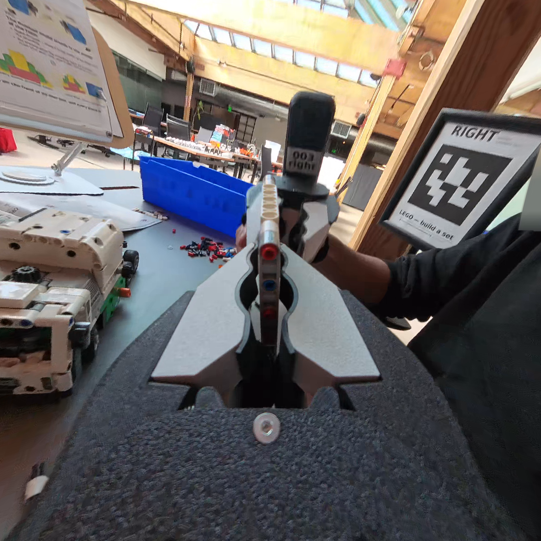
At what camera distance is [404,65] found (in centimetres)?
398.9

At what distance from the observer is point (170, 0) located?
4.343 m

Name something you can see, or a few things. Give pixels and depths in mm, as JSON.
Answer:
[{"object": "grey table", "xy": [163, 281], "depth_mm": 316}, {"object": "framed marker sign", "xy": [462, 181], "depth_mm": 532}, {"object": "blue bin", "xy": [190, 190], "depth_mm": 519}]

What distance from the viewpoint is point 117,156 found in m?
4.236

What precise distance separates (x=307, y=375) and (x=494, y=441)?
286mm

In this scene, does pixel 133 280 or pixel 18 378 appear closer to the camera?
pixel 18 378

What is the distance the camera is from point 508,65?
0.582 meters

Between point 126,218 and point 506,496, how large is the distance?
622 millimetres

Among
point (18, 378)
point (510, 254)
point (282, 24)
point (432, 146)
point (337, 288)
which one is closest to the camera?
point (337, 288)

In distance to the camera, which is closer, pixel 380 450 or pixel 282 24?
pixel 380 450

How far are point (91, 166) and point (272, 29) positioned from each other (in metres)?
4.119

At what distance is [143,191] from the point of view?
1.847 feet

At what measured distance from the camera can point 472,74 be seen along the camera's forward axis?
0.604 metres

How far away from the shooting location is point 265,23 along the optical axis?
4255 millimetres

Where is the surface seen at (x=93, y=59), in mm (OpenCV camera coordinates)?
(-359, -428, 461)

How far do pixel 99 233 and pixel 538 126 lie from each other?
73.1 centimetres

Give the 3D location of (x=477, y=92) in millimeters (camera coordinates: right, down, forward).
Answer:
(560, -482, 614)

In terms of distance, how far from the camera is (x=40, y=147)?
11.304 feet
